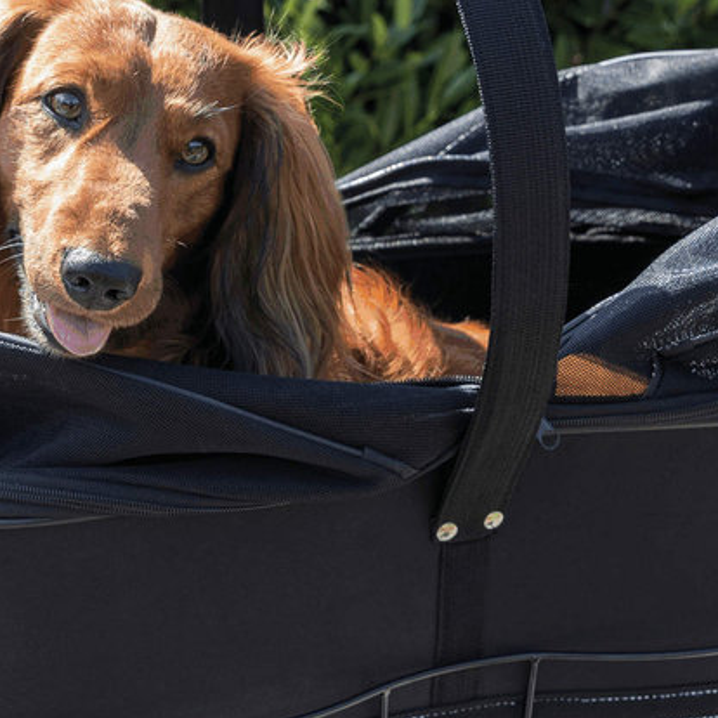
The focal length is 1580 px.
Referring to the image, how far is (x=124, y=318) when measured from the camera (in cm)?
163

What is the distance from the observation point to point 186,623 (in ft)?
4.80

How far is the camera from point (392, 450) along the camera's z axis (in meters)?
1.41

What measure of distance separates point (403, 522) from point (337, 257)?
57 centimetres

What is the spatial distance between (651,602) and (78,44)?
91 centimetres

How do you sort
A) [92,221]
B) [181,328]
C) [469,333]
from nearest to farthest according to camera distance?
1. [92,221]
2. [181,328]
3. [469,333]

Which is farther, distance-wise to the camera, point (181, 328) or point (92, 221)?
point (181, 328)

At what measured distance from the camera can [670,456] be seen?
155cm

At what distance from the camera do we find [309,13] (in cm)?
335

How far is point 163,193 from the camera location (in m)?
1.84

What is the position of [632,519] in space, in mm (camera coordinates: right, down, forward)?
(271, 159, 1568)

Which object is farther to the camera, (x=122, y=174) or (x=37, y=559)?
(x=122, y=174)

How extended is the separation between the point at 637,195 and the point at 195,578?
124cm

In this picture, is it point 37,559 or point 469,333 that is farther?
point 469,333

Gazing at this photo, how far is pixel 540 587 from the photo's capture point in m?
1.57

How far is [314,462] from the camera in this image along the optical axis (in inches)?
54.3

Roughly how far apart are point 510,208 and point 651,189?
46.7 inches

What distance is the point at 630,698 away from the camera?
1.64 m

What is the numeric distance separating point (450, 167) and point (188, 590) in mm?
1131

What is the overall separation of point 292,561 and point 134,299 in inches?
13.3

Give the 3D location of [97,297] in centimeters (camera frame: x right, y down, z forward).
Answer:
(-26, -6, 160)

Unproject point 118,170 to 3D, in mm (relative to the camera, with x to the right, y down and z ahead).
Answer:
(-264, -207, 1736)

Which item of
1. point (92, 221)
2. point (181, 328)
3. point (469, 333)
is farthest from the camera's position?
point (469, 333)
